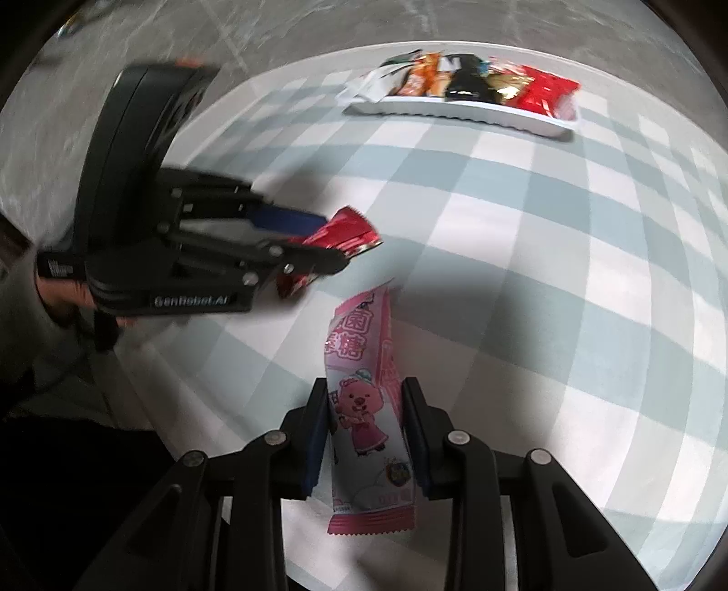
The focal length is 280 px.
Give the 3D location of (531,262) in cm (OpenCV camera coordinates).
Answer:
(10.3, -3.2, 14.9)

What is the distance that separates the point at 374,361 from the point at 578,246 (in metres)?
0.16

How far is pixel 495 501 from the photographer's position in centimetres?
4.8

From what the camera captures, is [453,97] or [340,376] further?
[453,97]

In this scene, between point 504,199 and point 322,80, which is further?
point 322,80

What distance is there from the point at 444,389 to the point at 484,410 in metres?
0.02

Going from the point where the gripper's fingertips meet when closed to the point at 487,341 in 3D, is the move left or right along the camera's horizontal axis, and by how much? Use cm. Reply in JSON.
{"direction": "right", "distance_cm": 6.5}

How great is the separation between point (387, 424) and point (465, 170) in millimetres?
200

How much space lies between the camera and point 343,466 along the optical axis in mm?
85

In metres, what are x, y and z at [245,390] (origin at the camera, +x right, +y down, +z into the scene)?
(-0.078, 0.050, 0.168)

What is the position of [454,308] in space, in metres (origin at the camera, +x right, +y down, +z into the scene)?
(0.050, -0.003, 0.153)

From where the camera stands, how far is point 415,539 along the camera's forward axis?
0.349ft

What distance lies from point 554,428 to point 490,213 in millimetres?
143

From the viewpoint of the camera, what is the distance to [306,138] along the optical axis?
283 millimetres

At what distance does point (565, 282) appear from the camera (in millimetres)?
138

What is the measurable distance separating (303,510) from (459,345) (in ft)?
0.41

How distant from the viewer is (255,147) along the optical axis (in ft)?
1.04

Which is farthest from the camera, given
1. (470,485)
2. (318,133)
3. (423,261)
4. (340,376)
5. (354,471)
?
(318,133)

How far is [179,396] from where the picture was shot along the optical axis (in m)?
0.18

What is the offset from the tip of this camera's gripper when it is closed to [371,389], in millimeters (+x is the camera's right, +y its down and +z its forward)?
(1, -10, -31)

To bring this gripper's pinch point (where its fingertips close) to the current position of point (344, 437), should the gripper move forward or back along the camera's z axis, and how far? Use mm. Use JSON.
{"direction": "back", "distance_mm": 39}

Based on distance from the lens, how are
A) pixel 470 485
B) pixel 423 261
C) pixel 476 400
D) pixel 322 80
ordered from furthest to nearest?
pixel 322 80, pixel 423 261, pixel 476 400, pixel 470 485

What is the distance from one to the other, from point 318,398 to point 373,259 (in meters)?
0.11

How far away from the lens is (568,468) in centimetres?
9.9

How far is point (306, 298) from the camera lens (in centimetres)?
18.3

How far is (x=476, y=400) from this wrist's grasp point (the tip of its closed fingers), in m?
0.06

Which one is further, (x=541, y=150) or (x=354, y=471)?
(x=541, y=150)
